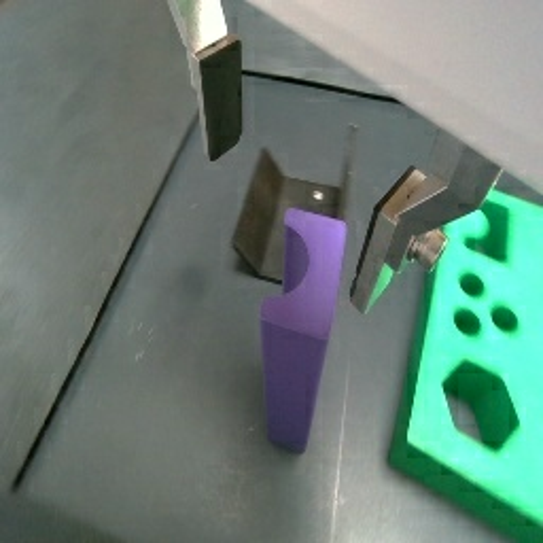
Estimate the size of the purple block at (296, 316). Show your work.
Actual size ≈ 15.3 cm
Opposite edges: (271, 439), (317, 215)
Size in the image = √((317 - 271)² + (439 - 215)²) = 229 px
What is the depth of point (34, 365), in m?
0.286
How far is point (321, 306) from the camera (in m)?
0.165
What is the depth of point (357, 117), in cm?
48.3
